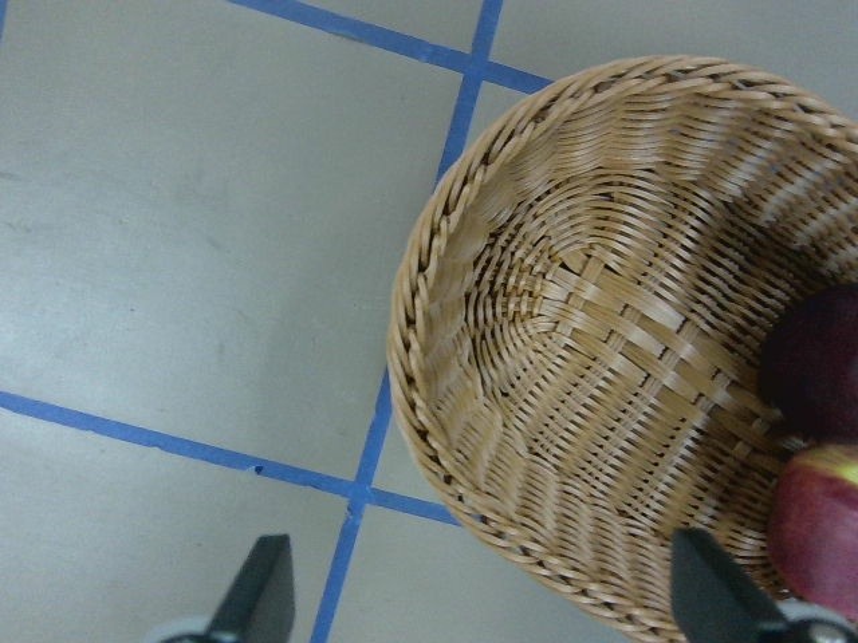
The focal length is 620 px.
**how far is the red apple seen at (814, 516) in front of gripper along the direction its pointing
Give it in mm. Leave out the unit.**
131

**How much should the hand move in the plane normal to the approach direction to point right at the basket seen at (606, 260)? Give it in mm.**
right 77 / up 71

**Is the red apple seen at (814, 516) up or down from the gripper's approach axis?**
down

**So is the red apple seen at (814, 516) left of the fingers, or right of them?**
right

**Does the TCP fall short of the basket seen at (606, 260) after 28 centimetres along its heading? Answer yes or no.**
No

